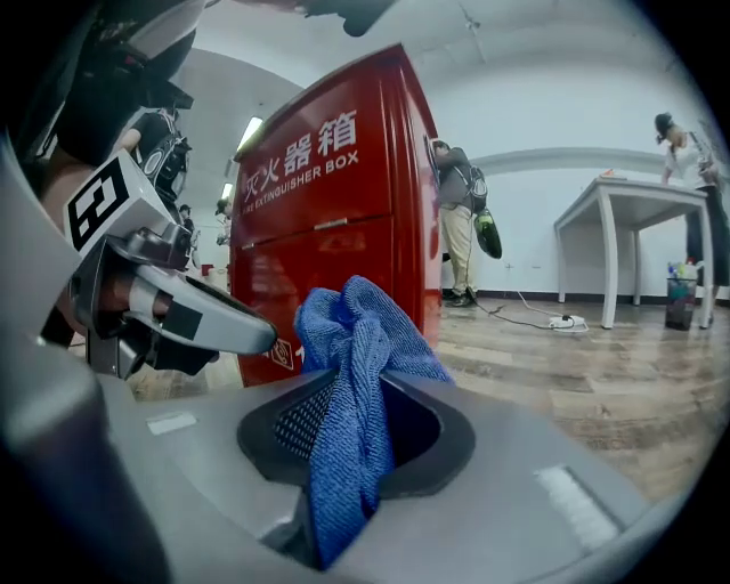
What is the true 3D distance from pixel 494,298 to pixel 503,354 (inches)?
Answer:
52.4in.
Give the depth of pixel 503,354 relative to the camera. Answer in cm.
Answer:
45.2cm.
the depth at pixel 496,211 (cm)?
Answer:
138.7cm.
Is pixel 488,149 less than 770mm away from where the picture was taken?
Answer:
No.
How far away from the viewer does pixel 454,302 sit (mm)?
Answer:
1311mm.
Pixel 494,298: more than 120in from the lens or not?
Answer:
No.
